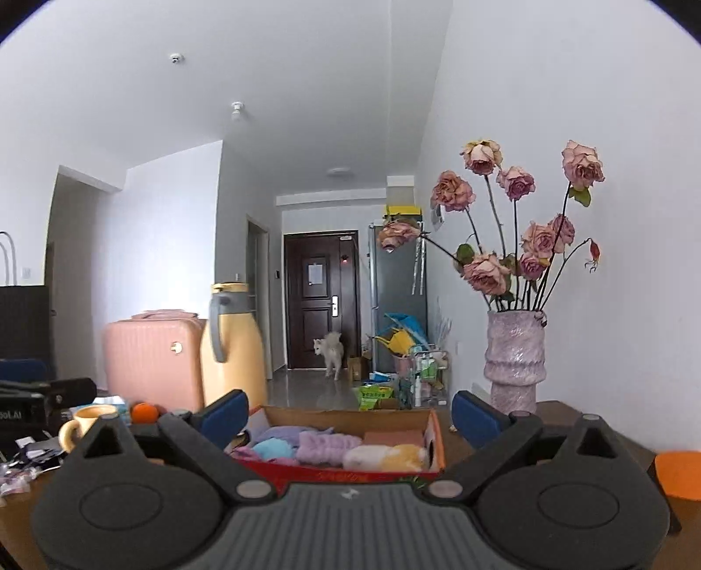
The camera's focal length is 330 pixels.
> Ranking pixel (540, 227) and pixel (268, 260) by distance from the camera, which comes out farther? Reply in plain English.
Pixel (268, 260).
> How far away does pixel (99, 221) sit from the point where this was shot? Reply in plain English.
It's 2.92 m away.
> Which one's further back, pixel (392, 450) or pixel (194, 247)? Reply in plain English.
Pixel (194, 247) lies farther out.
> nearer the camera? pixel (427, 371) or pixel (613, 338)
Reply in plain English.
That would be pixel (613, 338).
